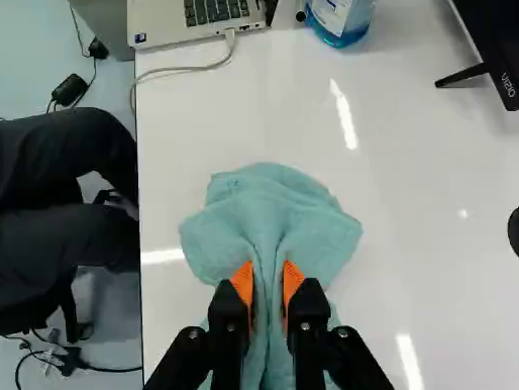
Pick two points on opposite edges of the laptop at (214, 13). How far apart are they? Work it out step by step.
Actual size ≈ 22.8 cm
Endpoints: (128, 13), (266, 13)
Apparent size = 266 - 128 = 138 px
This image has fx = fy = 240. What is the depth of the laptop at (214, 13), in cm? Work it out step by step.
Distance = focal length · actual size / apparent size = 240 · 22.8 / 138 = 39.7 cm
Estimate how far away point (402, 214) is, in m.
0.307
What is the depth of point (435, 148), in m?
0.329
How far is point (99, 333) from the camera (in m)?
1.016
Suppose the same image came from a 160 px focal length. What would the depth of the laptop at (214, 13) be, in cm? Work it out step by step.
Distance = focal length · actual size / apparent size = 160 · 22.8 / 138 = 26.4 cm
